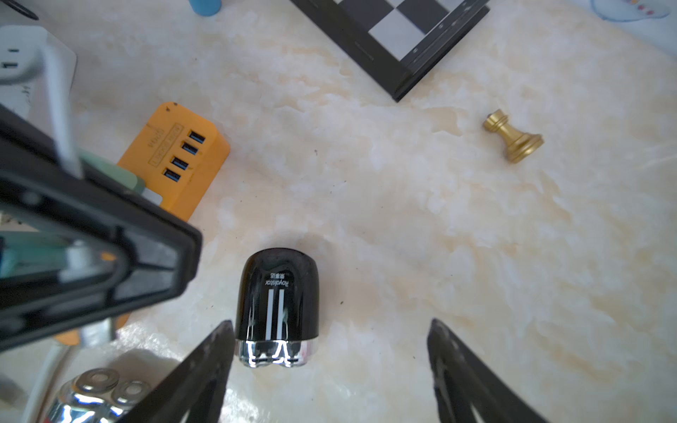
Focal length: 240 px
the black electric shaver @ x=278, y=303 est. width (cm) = 5.4
